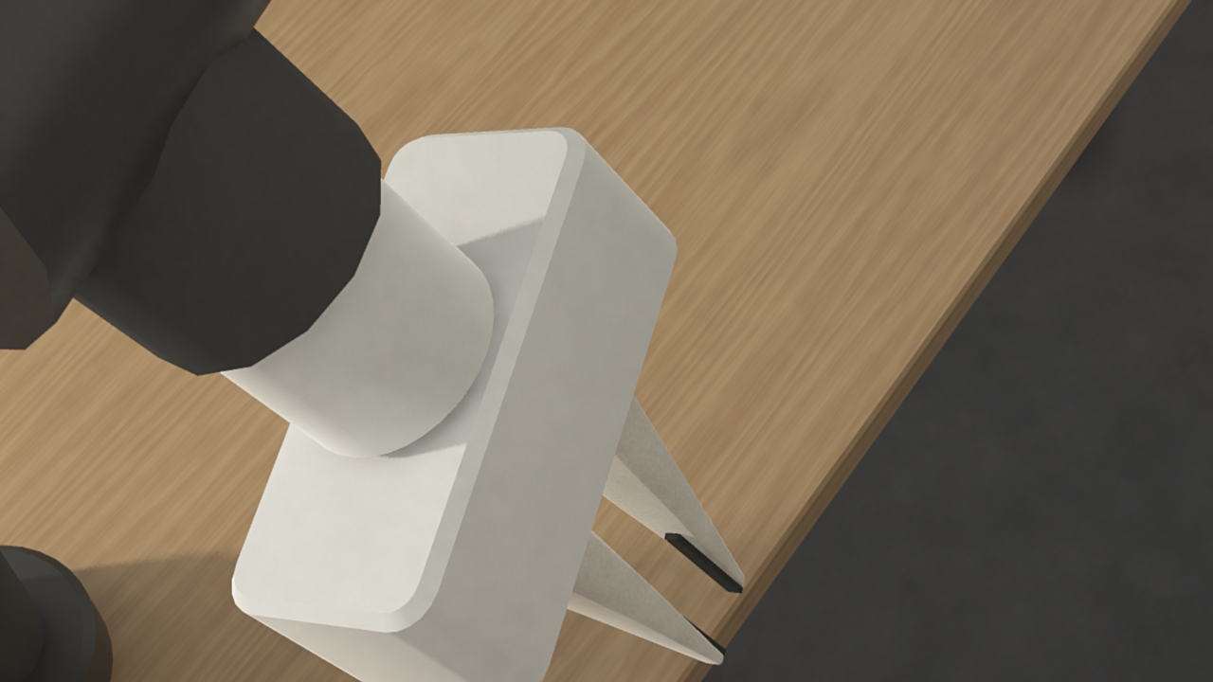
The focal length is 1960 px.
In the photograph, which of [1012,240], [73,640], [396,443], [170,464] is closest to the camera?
[396,443]

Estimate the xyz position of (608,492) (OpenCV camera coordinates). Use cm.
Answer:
(0.1, 3.6, 46.0)

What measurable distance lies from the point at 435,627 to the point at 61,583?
19.30 inches

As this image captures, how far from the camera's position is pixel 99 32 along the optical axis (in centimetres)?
28.2

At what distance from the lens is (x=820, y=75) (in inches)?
38.96

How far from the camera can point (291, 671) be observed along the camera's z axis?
0.822 meters

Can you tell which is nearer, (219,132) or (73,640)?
(219,132)

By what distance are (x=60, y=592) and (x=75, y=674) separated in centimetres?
3.8

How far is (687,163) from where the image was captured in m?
0.962

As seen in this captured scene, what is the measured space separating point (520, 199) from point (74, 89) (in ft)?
0.433

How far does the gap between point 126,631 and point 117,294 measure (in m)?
0.542

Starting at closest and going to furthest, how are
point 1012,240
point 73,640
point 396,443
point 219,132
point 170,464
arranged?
point 219,132 → point 396,443 → point 73,640 → point 170,464 → point 1012,240

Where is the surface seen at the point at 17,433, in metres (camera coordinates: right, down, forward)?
(-0.269, 0.042, 0.894)

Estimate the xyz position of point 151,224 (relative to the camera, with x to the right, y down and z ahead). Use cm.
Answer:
(-7.3, -1.9, 31.2)

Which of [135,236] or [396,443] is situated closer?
[135,236]

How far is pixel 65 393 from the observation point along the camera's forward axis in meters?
0.905

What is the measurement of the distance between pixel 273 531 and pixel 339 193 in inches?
3.28

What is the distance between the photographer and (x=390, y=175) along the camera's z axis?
42.1 centimetres

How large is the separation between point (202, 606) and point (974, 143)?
0.430 m

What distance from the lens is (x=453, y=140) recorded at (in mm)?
416

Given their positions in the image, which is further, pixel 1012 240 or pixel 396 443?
pixel 1012 240

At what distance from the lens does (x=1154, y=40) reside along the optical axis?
1.008m

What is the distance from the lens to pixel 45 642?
796 mm
